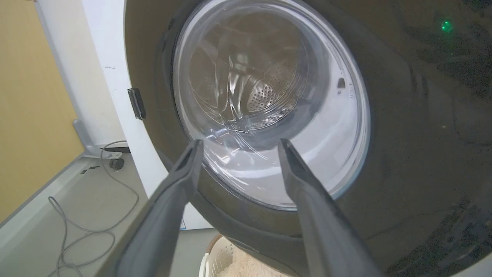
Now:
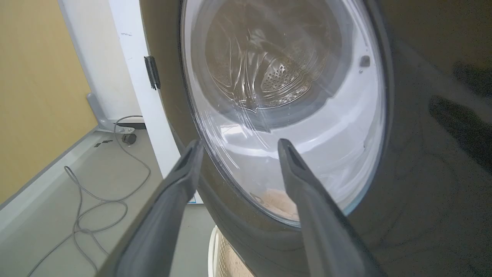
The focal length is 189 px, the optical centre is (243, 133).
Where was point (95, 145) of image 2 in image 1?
[81, 172]
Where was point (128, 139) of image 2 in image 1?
[116, 165]
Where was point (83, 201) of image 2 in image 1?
[68, 233]
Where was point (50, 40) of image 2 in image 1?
[35, 70]
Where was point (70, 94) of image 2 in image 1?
[55, 121]
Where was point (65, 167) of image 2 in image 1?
[49, 198]
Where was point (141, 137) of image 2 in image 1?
[129, 162]
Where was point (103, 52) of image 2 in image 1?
[90, 79]
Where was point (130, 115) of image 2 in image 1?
[117, 140]
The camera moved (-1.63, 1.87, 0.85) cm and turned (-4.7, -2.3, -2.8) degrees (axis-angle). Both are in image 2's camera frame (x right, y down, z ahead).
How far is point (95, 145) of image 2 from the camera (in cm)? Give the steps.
Match in image 1: (81, 172)
Lens distortion: small
Corrected for the turn = (81, 172) rotated by (4.7, 2.3, 2.8) degrees = (94, 148)
Shift in y = 148 − 145 = 3 px, too small to triangulate
Depth ≈ 100.3 cm
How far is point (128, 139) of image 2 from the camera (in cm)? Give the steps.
Match in image 1: (116, 165)
Lens distortion: small
Corrected for the turn = (116, 165) rotated by (4.7, 2.3, 2.8) degrees = (127, 143)
Shift in y = 143 − 139 = 4 px, too small to triangulate
Depth ≈ 98.1 cm
